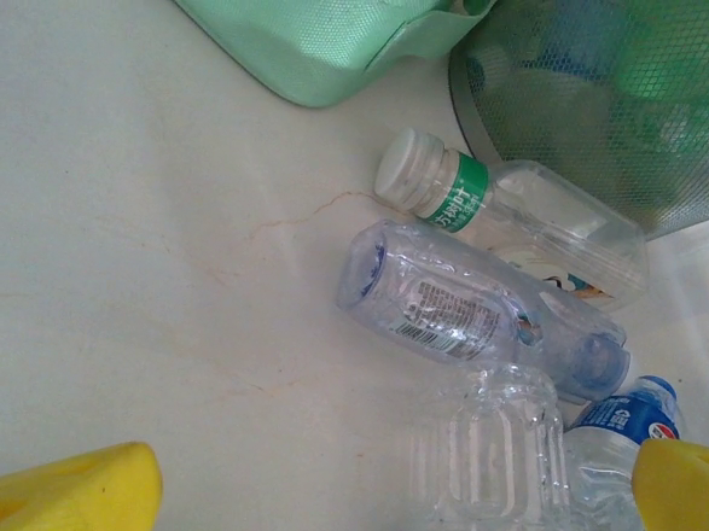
<question>Give me the side offset to the white-capped bottle near [513, 210], measured from the fingertips. I need it in m.</question>
<answer>0.062 m to the right</answer>
<question>From fingertips to the blue label near [632, 416], what's the distance (m)?</question>
<answer>0.193 m</answer>
<question>What's the remaining forward stroke to the white-capped bottle near [513, 210] (m)?</question>
<answer>0.168 m</answer>
